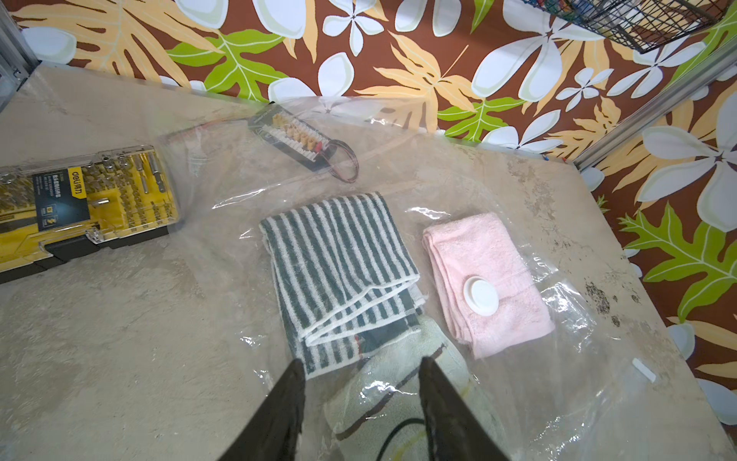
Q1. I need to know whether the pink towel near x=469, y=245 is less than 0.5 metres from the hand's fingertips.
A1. Yes

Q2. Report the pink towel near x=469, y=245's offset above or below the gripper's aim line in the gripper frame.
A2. 0.126 metres down

